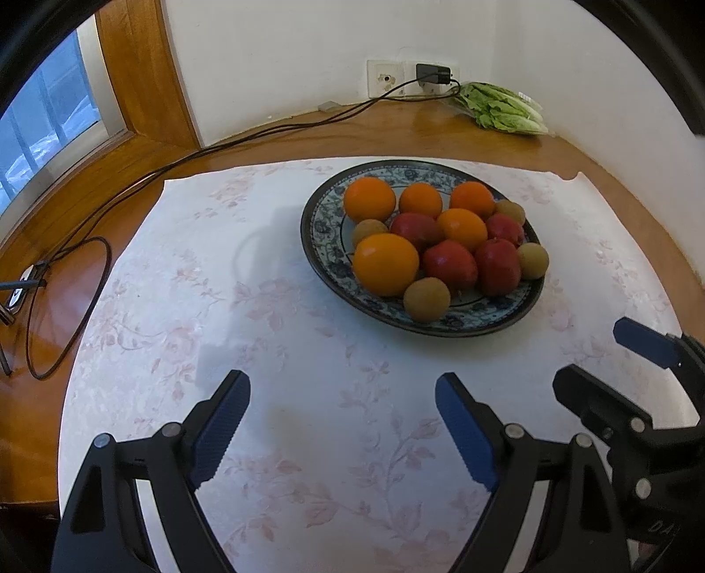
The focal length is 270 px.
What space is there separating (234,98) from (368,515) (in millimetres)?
514

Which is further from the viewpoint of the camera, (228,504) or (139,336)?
(139,336)

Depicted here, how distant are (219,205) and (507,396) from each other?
0.277m

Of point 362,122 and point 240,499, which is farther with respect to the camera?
point 362,122

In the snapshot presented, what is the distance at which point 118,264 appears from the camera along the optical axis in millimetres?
201

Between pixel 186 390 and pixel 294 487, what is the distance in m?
0.081

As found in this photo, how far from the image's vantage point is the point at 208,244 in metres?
0.198

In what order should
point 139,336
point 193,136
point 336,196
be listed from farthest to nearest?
point 193,136 > point 336,196 > point 139,336

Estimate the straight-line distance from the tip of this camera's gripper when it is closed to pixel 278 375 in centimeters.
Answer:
3.4

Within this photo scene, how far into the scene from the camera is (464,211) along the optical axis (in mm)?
155

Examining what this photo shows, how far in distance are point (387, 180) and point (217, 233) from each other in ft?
0.502

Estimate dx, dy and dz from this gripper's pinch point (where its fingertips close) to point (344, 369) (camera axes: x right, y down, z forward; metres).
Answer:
(0.002, 0.000, 0.007)

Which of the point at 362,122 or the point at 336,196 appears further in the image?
the point at 362,122

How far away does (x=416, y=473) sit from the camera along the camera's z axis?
0.106m

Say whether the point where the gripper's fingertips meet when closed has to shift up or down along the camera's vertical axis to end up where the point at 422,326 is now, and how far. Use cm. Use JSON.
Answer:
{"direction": "up", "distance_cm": 2.2}

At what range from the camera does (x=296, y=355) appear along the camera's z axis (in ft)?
0.470

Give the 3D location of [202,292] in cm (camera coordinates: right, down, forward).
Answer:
(-9.6, -0.6, 17.0)

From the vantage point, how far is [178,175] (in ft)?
1.017

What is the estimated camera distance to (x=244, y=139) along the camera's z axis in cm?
34.3

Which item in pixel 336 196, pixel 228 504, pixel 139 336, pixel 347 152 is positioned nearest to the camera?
pixel 228 504

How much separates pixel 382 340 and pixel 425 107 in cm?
50.3

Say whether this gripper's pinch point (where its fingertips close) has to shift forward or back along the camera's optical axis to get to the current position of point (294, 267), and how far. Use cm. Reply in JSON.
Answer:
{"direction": "forward", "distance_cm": 4.8}

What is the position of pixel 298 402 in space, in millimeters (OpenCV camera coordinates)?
(-21, 50, 129)

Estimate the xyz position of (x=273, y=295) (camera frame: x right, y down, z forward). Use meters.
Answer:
(-0.042, -0.004, 0.166)

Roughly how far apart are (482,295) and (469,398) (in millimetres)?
85

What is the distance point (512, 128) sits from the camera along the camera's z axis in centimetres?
34.0

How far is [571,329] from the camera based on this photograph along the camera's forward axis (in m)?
0.139
